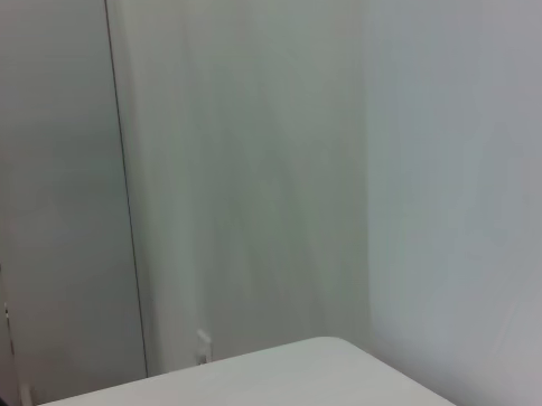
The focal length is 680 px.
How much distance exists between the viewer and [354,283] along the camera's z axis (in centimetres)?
81.4

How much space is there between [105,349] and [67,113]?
0.560m

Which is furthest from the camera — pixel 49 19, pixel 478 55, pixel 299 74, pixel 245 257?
pixel 49 19

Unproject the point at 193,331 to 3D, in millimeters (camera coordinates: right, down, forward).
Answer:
(-153, 253, 1329)

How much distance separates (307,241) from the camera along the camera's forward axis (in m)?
0.898

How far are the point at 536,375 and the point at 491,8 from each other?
30.6 centimetres

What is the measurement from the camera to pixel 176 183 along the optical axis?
1.272 meters

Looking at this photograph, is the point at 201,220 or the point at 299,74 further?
the point at 201,220

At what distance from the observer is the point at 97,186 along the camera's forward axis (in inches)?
59.31

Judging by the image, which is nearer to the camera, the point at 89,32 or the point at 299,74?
the point at 299,74

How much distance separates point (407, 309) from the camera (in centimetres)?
72.2

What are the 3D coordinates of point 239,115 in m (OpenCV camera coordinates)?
(-0.048, -0.130, 1.011)

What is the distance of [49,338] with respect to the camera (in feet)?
5.111

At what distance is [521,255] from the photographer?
568mm

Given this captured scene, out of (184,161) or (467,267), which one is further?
(184,161)

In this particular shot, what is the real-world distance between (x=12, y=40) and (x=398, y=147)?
3.233 feet

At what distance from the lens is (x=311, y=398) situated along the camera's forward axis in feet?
2.189

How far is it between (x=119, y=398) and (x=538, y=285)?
0.413 m

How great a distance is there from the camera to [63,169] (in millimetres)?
1475

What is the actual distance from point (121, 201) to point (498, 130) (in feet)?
3.609

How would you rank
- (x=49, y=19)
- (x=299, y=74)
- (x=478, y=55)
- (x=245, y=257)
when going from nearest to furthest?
(x=478, y=55) → (x=299, y=74) → (x=245, y=257) → (x=49, y=19)

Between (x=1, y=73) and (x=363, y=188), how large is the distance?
0.935 meters

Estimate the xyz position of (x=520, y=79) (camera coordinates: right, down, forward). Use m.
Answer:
(0.195, -0.097, 0.536)
